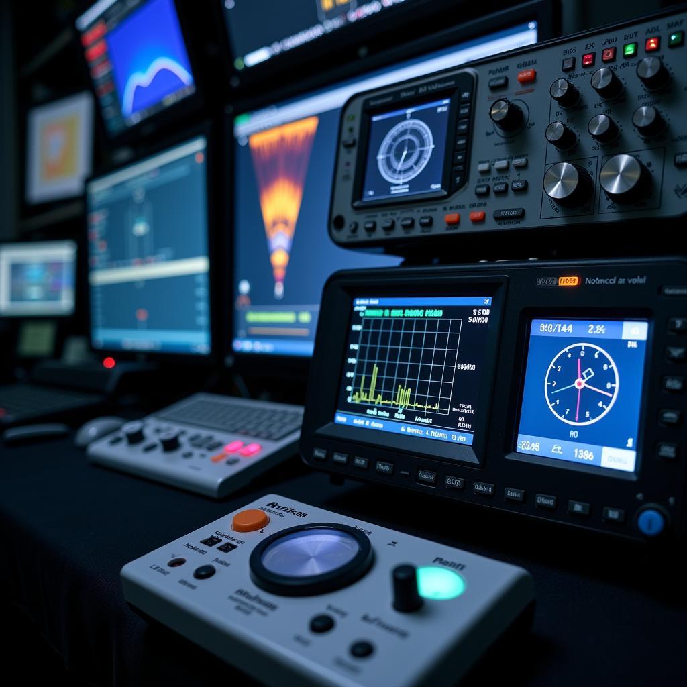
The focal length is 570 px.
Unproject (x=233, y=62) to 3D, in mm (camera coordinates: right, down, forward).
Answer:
(-234, -598, 1215)

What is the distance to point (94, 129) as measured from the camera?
7.48ft

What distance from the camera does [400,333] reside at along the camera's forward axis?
0.58 metres

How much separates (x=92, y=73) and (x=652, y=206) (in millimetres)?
1737

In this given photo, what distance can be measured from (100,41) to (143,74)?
243mm

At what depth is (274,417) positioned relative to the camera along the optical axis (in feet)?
2.81

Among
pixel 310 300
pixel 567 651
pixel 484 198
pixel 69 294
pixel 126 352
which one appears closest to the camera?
pixel 567 651

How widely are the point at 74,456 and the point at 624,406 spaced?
83cm

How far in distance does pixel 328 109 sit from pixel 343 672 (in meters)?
0.82

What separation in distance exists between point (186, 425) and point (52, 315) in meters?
1.35

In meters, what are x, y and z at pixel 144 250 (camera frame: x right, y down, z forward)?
(-0.47, -0.22, 1.34)

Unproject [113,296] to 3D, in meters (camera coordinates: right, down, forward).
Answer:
(-0.60, -0.12, 1.48)

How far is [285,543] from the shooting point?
44 cm

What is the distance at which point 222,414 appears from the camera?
0.92 metres

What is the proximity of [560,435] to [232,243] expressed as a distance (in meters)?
0.80

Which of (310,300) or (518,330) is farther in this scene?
(310,300)

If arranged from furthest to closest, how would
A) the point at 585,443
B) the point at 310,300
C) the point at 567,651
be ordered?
1. the point at 310,300
2. the point at 585,443
3. the point at 567,651

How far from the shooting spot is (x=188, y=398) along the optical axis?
1.08 metres

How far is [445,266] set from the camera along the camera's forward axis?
21.7 inches

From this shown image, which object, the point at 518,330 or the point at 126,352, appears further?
the point at 126,352

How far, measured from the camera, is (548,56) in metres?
0.52

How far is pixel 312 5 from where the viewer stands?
3.42 feet

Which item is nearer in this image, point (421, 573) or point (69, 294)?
point (421, 573)
